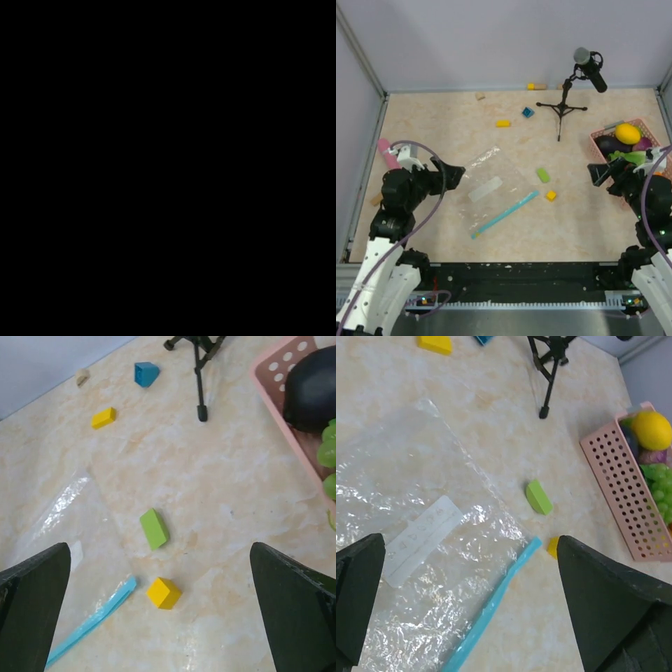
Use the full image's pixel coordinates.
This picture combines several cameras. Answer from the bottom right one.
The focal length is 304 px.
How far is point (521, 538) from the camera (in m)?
0.434
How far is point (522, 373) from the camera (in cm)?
54.4
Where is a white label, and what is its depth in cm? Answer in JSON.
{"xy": [422, 539], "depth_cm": 34.2}
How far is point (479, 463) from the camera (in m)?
0.425
